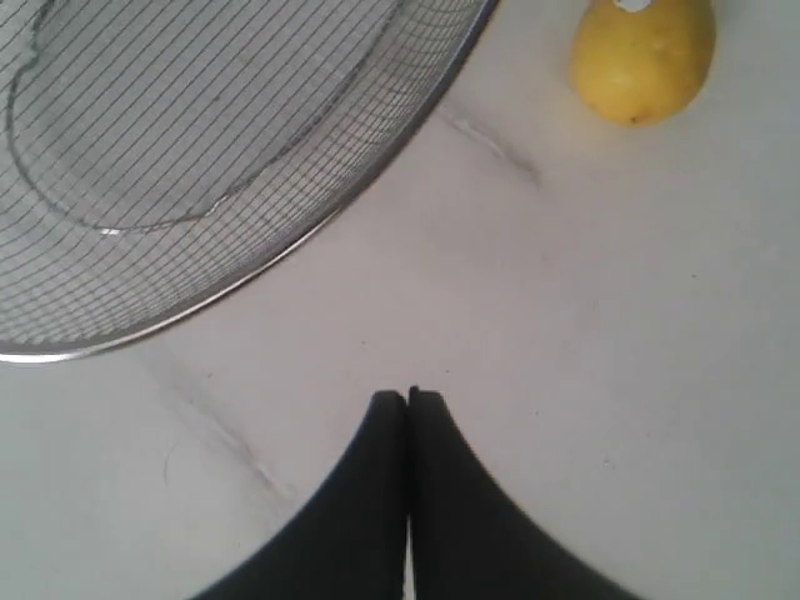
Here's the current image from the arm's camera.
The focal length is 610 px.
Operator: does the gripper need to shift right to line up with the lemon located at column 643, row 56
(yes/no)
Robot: yes
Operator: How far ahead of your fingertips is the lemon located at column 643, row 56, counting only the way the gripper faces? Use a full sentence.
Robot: The lemon located at column 643, row 56 lies ahead of the gripper tips, along the gripper axis, by 0.149 m.
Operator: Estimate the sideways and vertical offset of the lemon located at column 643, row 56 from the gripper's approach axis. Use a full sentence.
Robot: To center the lemon located at column 643, row 56 on the tool axis, the gripper moves 0.091 m to the right and 0.066 m up.
